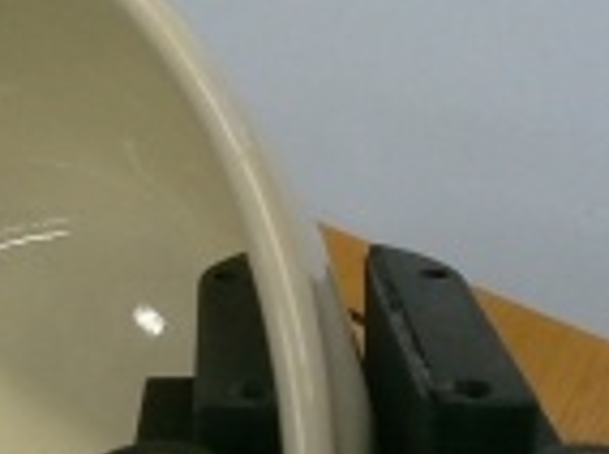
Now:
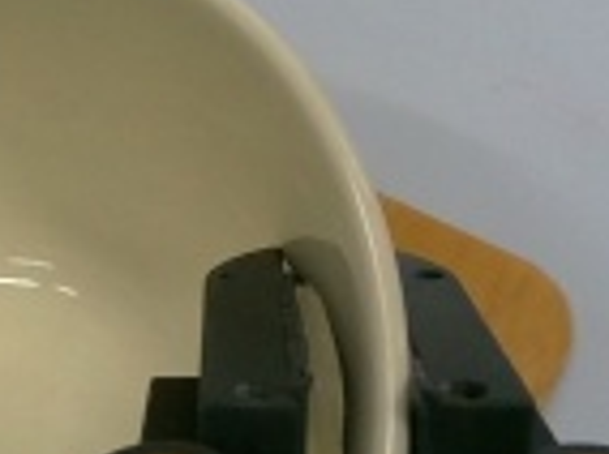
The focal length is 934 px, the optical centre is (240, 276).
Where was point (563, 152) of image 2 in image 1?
out of view
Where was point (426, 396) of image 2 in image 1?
on the gripper
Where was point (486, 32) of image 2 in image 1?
[582, 167]
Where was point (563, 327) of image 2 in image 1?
out of view
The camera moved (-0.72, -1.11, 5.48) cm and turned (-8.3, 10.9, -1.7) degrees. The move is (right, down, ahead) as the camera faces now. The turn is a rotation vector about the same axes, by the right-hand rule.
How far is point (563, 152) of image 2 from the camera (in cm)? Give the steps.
In image 1: out of view, so can't triangulate
Depth by eye: about 17.5 cm
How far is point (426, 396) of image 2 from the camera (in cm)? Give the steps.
In image 1: it moves with the camera, so can't triangulate
Depth by eye: about 7.7 cm
